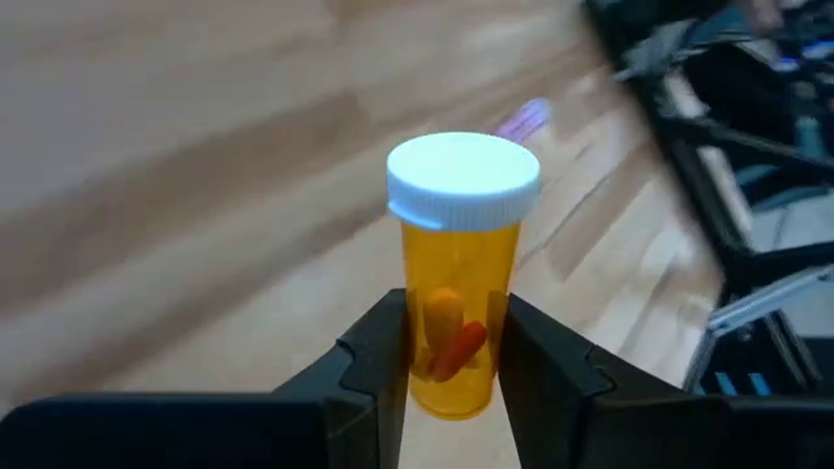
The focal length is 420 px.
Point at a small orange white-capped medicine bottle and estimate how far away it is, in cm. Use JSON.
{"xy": [464, 186], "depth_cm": 7.1}
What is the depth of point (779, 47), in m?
0.416
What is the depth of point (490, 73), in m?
0.384
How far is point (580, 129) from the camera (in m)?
0.448
